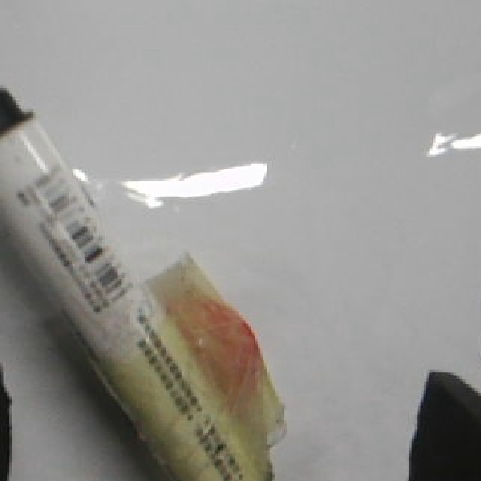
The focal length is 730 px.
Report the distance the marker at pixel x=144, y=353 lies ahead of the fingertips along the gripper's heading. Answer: 0.019 meters.
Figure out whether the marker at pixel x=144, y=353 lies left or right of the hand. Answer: Left!
